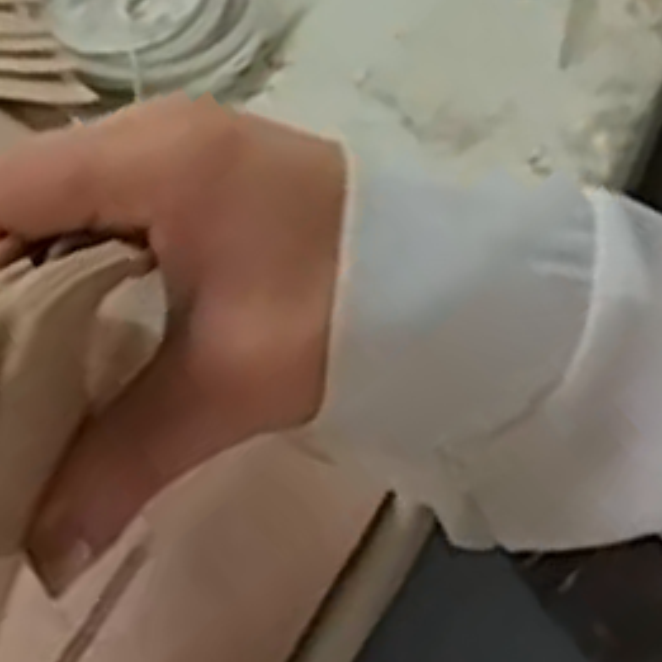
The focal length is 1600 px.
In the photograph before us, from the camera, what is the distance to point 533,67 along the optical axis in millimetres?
580

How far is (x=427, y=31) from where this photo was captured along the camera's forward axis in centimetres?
58.2

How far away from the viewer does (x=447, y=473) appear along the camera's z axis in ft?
1.26

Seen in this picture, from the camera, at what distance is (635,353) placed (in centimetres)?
34.9

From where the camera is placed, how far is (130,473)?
32.5 cm

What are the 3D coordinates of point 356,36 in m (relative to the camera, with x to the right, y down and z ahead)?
(0.009, -0.105, 0.577)

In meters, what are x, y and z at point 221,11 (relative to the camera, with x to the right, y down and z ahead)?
(-0.039, -0.114, 0.572)

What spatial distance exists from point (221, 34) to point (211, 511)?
20.0 cm

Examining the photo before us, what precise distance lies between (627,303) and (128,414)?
0.352 ft

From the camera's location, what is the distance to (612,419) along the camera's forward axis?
1.181 ft

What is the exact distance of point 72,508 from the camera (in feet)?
1.06

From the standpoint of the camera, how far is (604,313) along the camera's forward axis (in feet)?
1.13

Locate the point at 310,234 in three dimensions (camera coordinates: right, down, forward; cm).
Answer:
(-0.4, -2.0, 33.0)

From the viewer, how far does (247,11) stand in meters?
0.57

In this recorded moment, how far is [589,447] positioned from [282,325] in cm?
8.3
